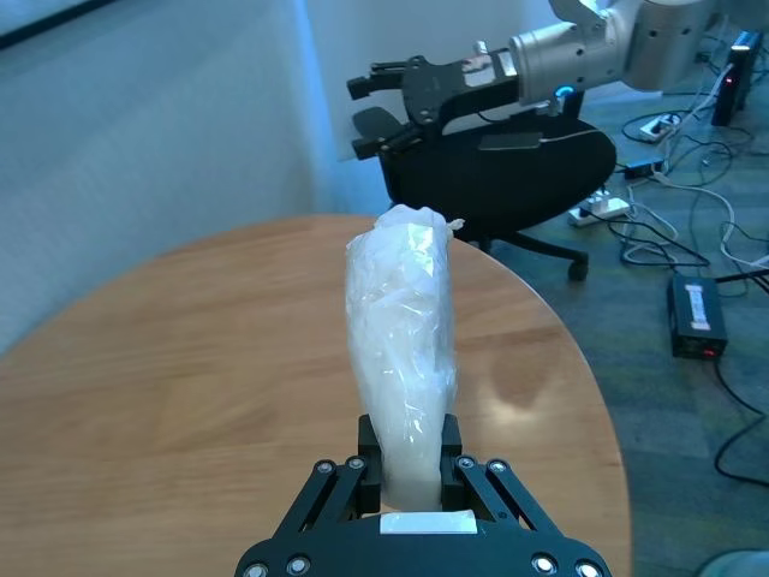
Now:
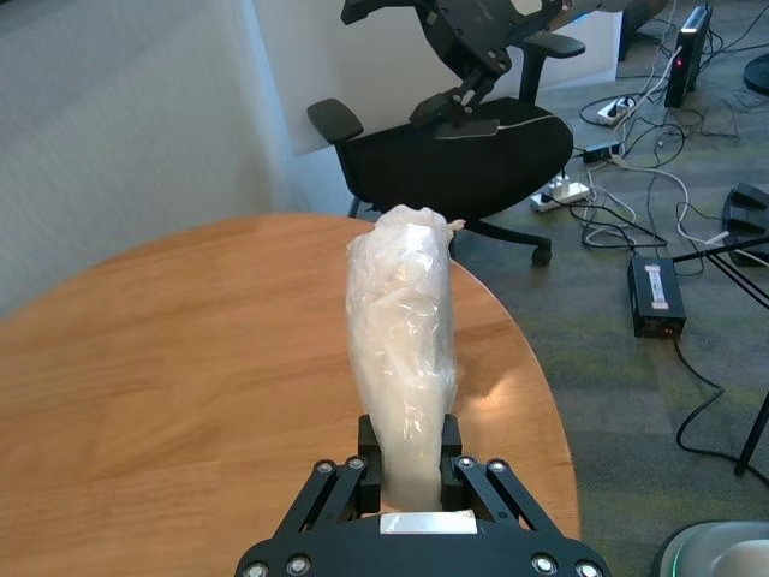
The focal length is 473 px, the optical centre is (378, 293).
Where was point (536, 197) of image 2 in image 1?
[574, 211]
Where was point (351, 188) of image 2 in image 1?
[391, 194]
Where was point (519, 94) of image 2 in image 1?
[563, 107]
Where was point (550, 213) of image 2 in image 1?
[589, 228]
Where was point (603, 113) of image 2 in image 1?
[646, 129]
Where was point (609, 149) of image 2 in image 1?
[652, 166]
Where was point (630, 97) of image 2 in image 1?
[675, 114]
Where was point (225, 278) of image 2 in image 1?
[280, 273]
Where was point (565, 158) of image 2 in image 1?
[606, 173]
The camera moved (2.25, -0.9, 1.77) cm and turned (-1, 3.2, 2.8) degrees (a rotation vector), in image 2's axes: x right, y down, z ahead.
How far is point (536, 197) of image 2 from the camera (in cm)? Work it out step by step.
Same point in image 1: (574, 211)
Lens distortion: small
With the camera's turn undone = (574, 211) rotated by (1, -3.2, -2.8) degrees = (540, 196)
Parallax in x = 540 - 536 = 4 px, too small to triangulate
Estimated depth ≈ 167.4 cm
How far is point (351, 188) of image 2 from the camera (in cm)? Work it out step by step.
Same point in image 1: (391, 194)
Lens distortion: small
With the camera's turn undone = (391, 194) rotated by (1, -3.2, -2.8) degrees = (360, 185)
Parallax in x = 360 - 351 = 9 px, too small to triangulate
Estimated depth ≈ 122.9 cm
